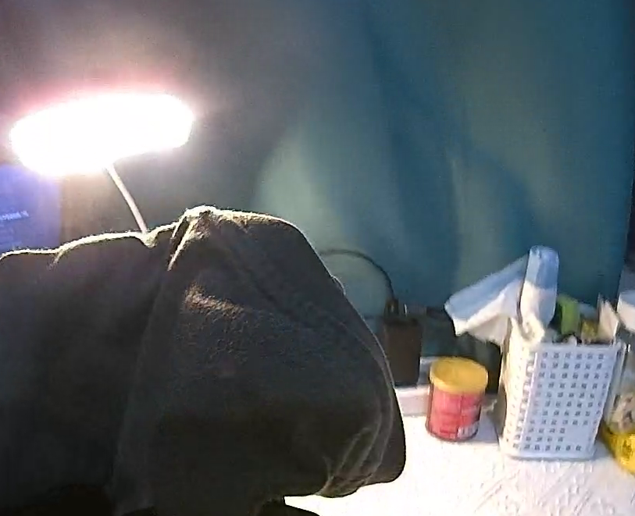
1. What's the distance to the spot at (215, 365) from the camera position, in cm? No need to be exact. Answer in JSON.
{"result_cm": 9}
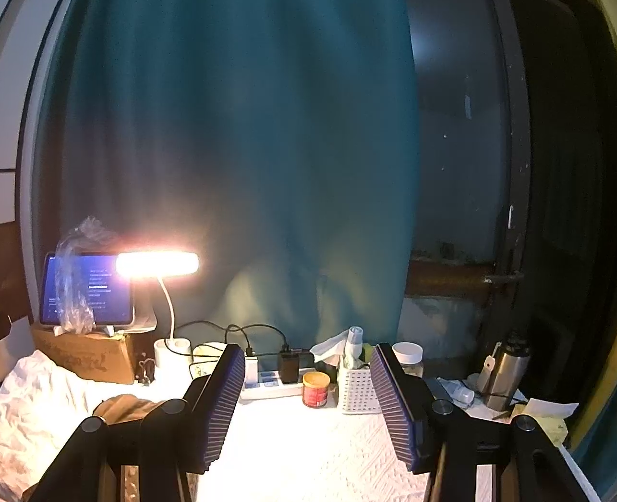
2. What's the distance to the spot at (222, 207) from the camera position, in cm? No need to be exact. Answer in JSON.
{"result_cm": 55}
